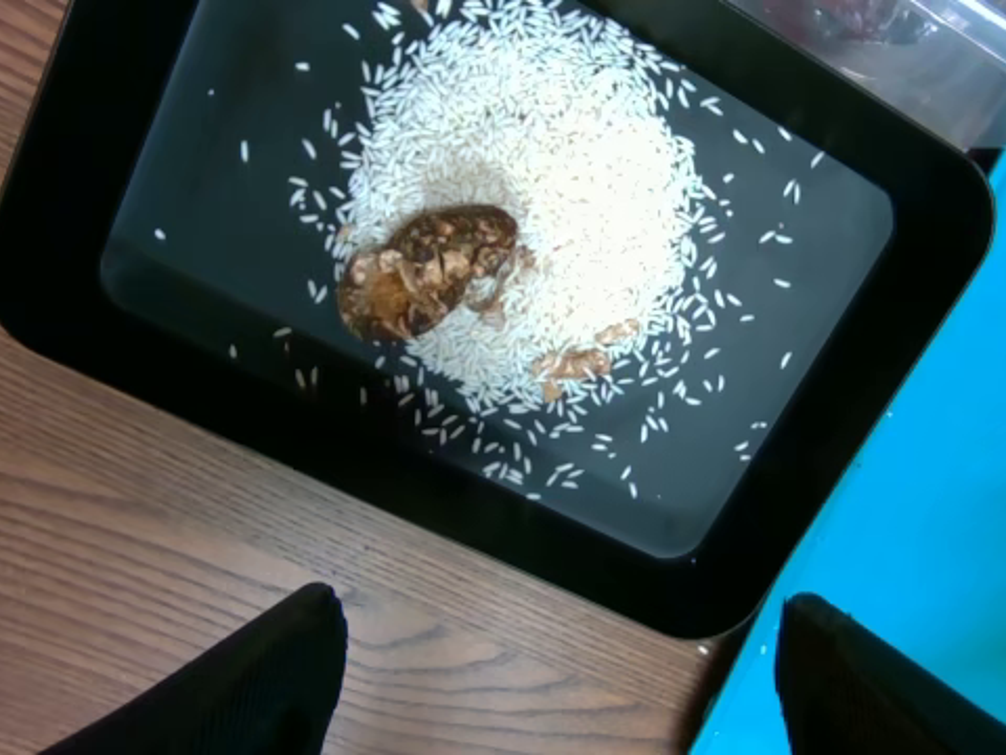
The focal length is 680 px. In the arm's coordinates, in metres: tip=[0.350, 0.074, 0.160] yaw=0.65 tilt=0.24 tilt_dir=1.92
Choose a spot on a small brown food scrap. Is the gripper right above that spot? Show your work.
Small brown food scrap: pixel (405, 282)
Going straight down, the gripper lands at: (530, 374)
Error right in the picture ≈ -0.041 m
Error up in the picture ≈ 0.036 m
Picture right, in the arm's axes = (cos(yaw), sin(yaw)) = (cos(0.65), sin(0.65)) = (0.796, 0.605)
Picture up, in the arm's axes = (-sin(yaw), cos(yaw)) = (-0.605, 0.796)
Move = error right · picture right + error up · picture up = -0.041 · (0.796, 0.605) + 0.036 · (-0.605, 0.796) = (-0.054, 0.004) m
Goal = tip + move = (0.350, 0.074) + (-0.054, 0.004) = (0.296, 0.078) m
Length of the move = √((-0.054)² + 0.004²) = 0.054 m
Lined up (within 0.02 m)? 0.054 ≥ 0.02, so no
